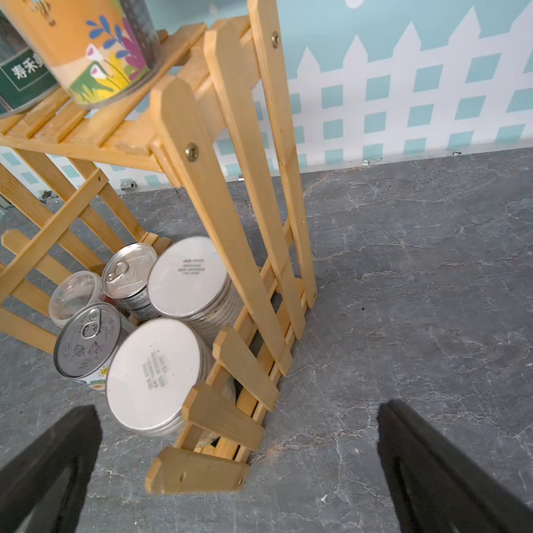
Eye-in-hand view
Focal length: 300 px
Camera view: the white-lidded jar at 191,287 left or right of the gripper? left
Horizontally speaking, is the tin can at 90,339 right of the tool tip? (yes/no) no
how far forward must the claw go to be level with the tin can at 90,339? ~172 mm
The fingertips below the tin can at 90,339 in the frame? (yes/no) yes
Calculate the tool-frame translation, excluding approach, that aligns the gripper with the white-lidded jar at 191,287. left: 45 mm and down: 62 mm
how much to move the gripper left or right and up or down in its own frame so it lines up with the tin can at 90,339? left: 150 mm and down: 115 mm
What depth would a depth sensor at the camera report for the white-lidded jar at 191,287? ~284 mm
